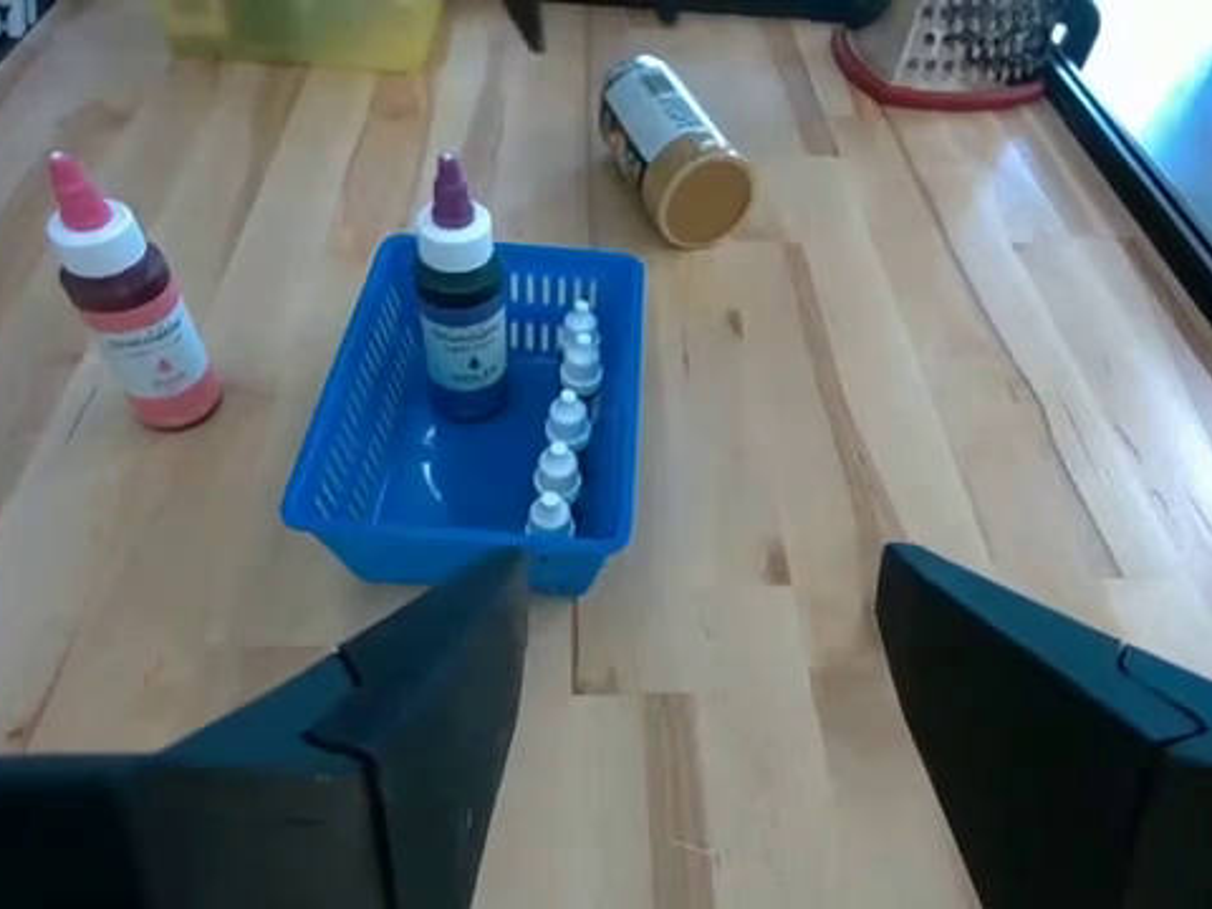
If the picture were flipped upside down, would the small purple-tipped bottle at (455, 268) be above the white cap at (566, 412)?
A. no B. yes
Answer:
A
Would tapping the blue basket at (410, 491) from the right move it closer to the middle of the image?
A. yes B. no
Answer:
B
